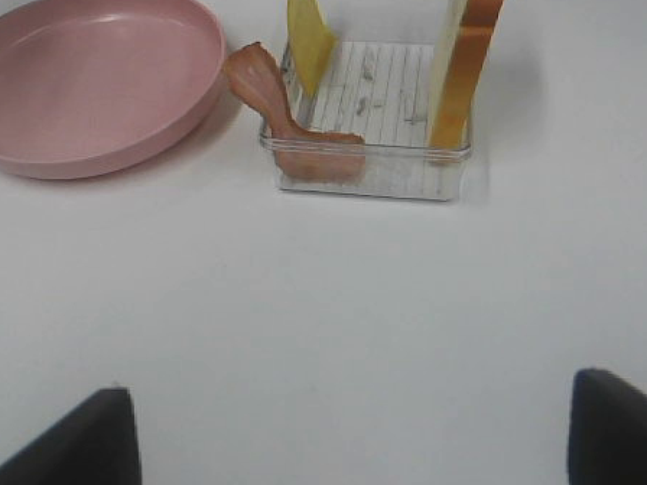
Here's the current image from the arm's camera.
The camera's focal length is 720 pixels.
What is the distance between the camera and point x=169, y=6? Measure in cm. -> 58.8
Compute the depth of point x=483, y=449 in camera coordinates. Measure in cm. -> 36.0
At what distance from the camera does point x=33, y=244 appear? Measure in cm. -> 46.5
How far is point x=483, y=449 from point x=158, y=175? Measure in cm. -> 28.1
